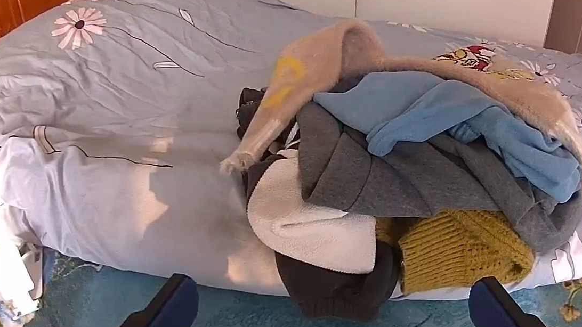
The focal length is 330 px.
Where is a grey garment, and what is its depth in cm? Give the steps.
Pixel: (421, 179)
Opposite edges: (427, 216), (446, 135)
Span in the image = sqrt((446 - 427)^2 + (216 - 135)^2) = 83 px
Actual span ≈ 7.2 cm
Distance = focal length * actual span / span in the image = 330 * 7.2 / 83 = 28.6 cm
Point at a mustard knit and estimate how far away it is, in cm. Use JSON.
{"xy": [457, 246], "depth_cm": 29.0}
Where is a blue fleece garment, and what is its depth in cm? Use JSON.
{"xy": [391, 107], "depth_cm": 27.5}
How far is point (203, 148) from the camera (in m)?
0.457
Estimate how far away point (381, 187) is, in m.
0.265
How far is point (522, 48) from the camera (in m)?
1.045
